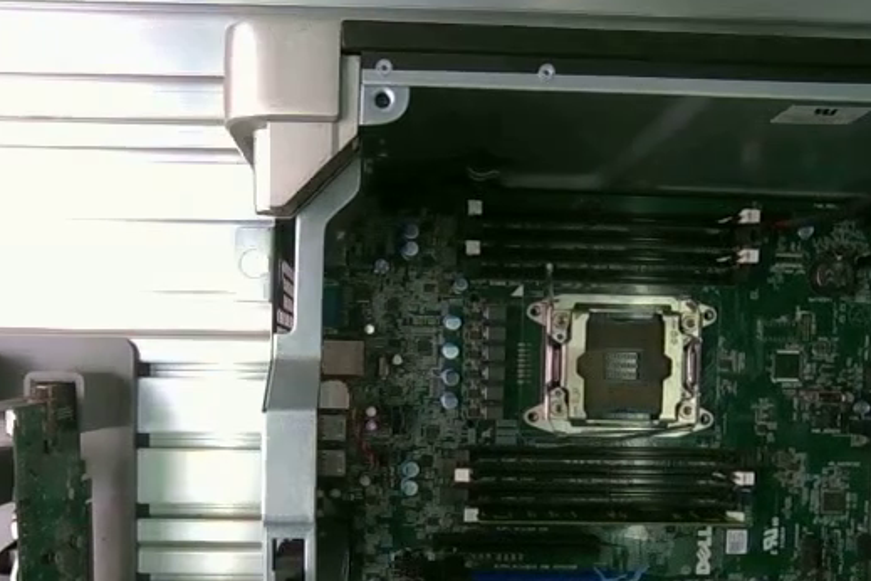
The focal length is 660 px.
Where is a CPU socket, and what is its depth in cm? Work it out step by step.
Position in the image: (620, 353)
Edge pixels: (544, 364), (698, 368)
Size in pixels = sqrt((698 - 544)**2 + (368 - 364)**2) = 154 px
Physical size ~ 8.3 cm
Distance = focal length * physical size / size in pixels = 660 * 8.3 / 154 = 35.6 cm
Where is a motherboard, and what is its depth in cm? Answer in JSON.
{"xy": [605, 400], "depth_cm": 35.2}
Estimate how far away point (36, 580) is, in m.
0.298
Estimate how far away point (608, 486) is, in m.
0.353
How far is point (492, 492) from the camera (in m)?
0.347
